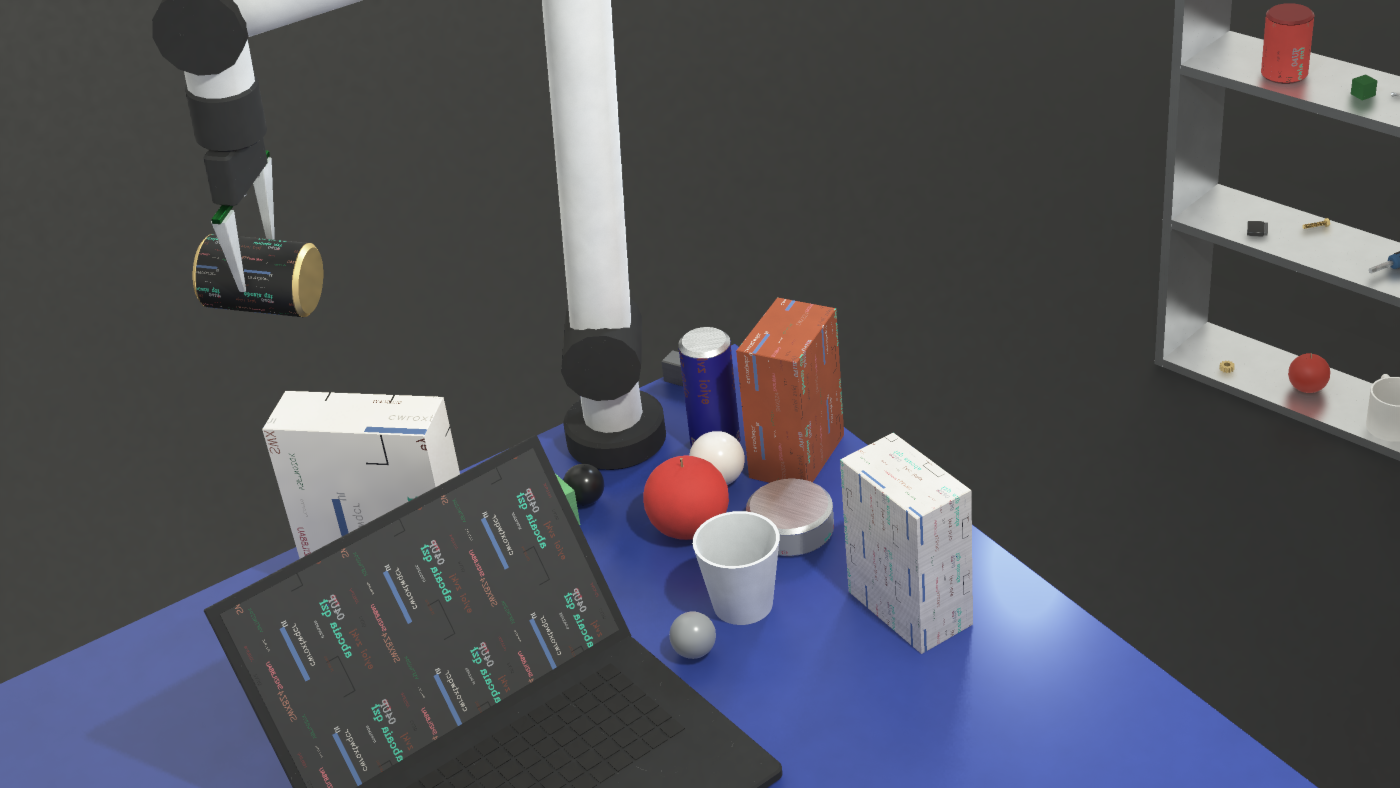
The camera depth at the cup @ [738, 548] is 1.80 m.
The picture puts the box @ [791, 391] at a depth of 1.85 m.
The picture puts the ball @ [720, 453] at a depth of 1.91 m.
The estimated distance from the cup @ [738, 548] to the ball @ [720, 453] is 0.14 m.
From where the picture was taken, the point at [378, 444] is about 1.75 m away.
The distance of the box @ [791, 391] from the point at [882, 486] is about 0.22 m.
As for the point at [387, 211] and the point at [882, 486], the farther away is the point at [387, 211].
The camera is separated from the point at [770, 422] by 1.89 m.
